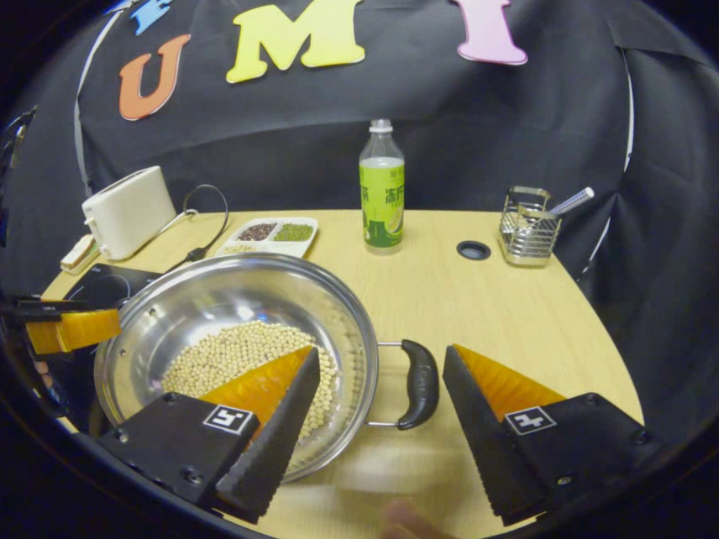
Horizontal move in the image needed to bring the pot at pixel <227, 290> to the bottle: right.
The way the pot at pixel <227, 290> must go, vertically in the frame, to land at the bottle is up.
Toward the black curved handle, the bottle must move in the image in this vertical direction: down.
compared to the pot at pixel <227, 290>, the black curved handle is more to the right in this shot.
